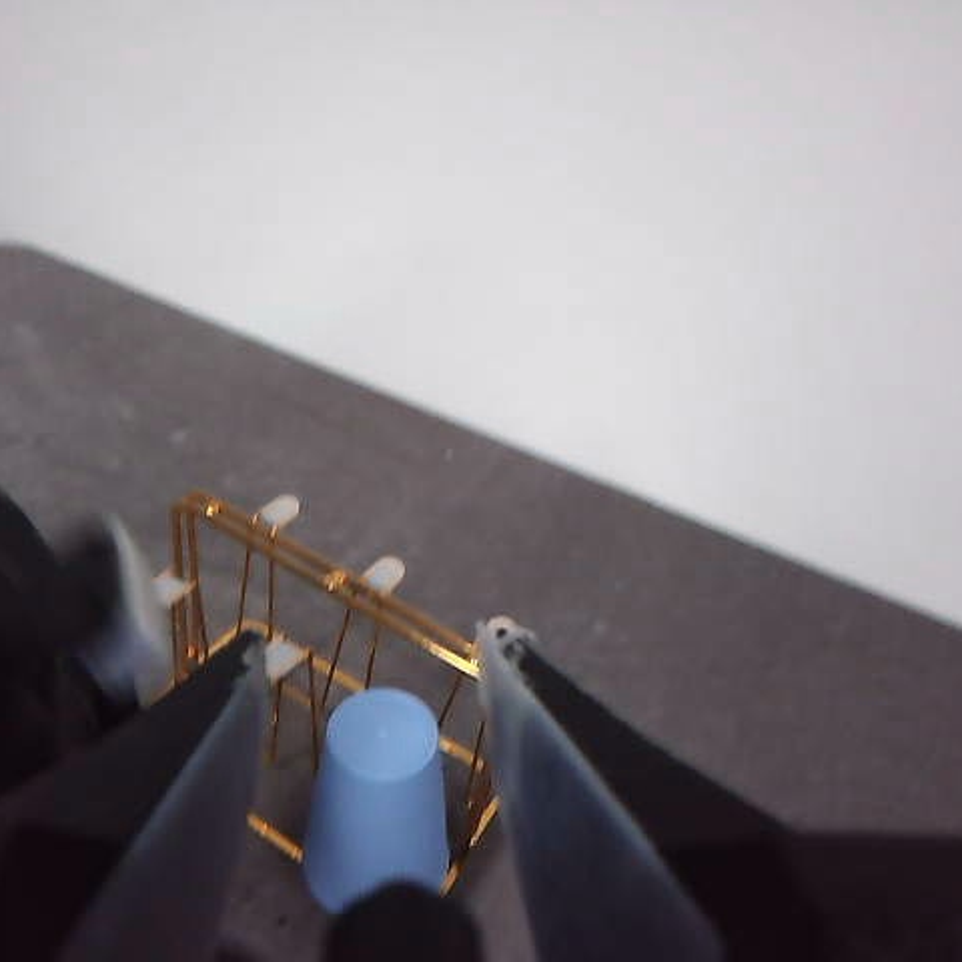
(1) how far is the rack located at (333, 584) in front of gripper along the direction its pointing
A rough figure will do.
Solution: Roughly 33 cm
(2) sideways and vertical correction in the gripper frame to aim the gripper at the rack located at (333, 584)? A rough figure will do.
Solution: Left: 3 cm; down: 16 cm
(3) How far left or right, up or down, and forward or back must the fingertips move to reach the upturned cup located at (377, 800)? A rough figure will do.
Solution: Left: 1 cm; down: 23 cm; forward: 24 cm
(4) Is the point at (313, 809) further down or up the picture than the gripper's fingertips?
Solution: Down
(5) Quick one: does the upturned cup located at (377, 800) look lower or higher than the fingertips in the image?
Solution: Lower
